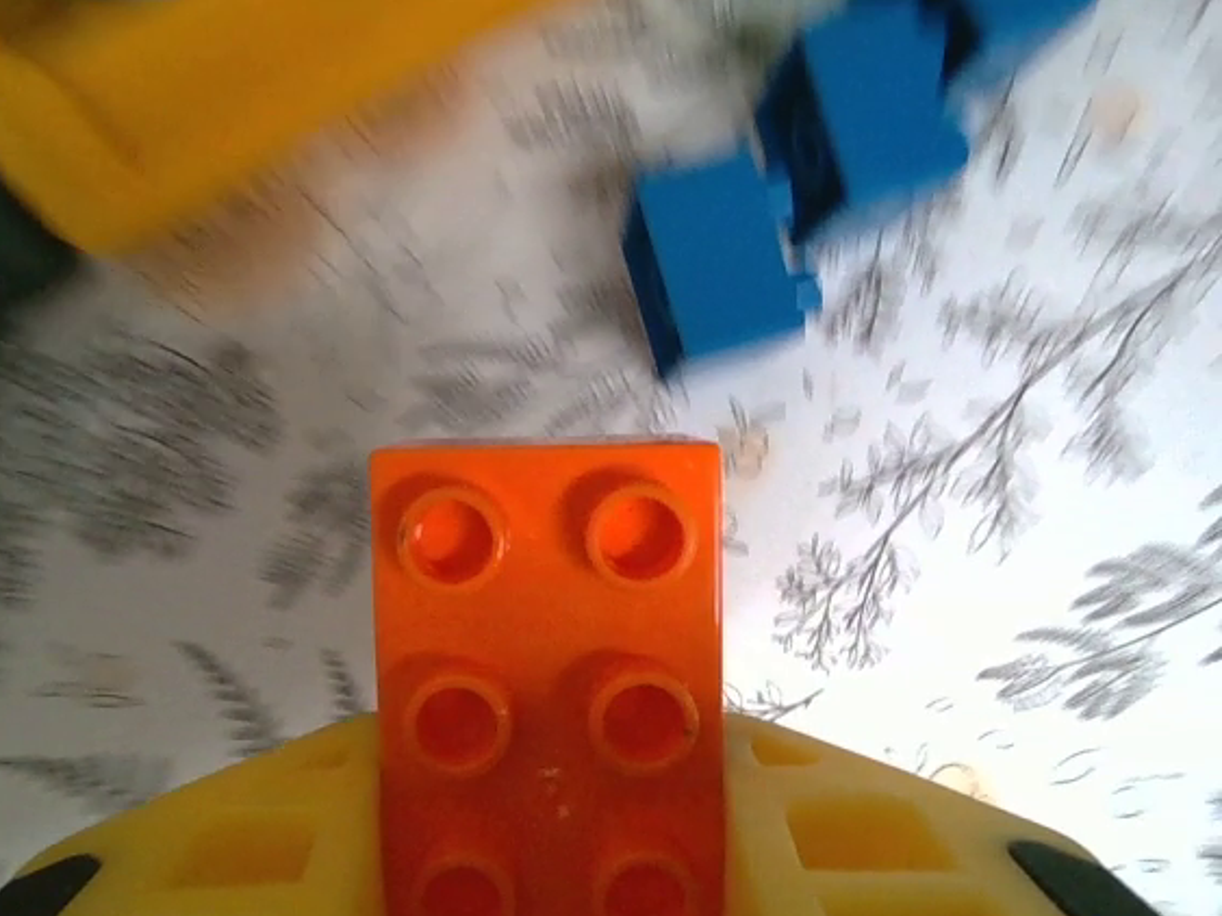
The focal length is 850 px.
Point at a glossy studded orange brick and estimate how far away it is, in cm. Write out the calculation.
Pixel: (550, 574)
Edges: (381, 706), (720, 702)
Span in pixels = sqrt((720 - 381)^2 + (706 - 702)^2) = 339 px
Actual span: about 3.1 cm
Depth = focal length * actual span / span in pixels = 850 * 3.1 / 339 = 7.8 cm
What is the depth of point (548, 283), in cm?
16.3
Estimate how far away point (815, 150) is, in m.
0.14
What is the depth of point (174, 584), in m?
0.16
